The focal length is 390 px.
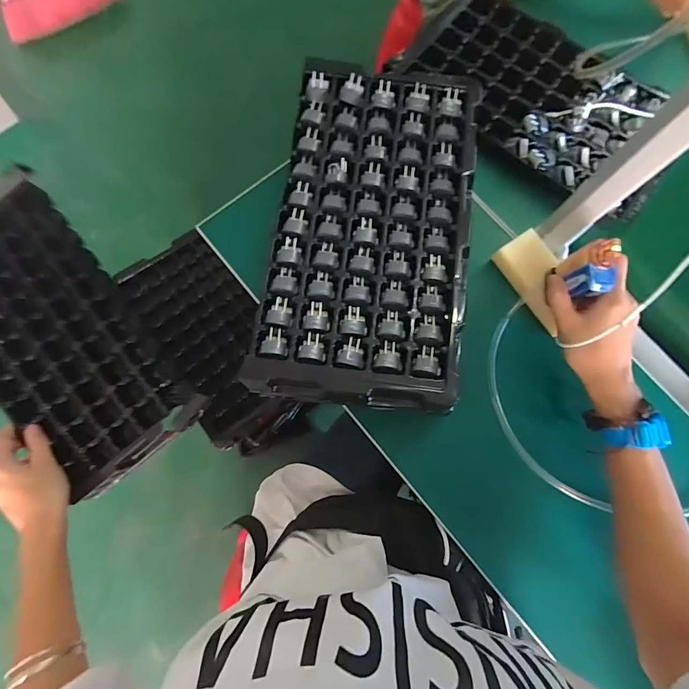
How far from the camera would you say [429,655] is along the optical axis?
8.80 inches

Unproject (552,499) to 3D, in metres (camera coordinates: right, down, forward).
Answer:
(0.223, 0.165, 0.415)

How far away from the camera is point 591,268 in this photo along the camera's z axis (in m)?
0.367

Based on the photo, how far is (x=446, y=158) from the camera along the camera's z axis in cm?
42.3

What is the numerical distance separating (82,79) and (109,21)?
0.896 feet

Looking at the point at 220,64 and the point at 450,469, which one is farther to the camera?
the point at 220,64

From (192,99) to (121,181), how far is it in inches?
24.97

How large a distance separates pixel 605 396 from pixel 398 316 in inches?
8.42

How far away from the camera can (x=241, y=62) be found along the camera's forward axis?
176.6cm

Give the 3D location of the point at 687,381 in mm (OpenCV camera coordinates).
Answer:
(427, 46, 484)

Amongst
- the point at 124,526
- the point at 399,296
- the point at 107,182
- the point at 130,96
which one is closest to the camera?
the point at 399,296

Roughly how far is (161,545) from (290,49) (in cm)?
203.0

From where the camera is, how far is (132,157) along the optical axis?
1455 mm

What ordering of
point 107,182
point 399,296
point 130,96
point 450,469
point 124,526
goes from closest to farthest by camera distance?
point 399,296
point 450,469
point 124,526
point 107,182
point 130,96

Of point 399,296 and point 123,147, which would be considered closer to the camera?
point 399,296

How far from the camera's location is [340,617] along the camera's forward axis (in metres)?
0.230

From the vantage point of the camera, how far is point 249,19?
5.555 ft

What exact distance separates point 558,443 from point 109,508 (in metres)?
1.101

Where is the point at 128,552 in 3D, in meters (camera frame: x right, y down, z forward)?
(-0.581, 0.558, 1.043)

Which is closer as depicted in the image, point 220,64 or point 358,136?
point 358,136

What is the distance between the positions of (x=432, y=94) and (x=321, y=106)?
124 millimetres

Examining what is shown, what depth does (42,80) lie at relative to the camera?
58.95 inches

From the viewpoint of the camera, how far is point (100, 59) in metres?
1.635
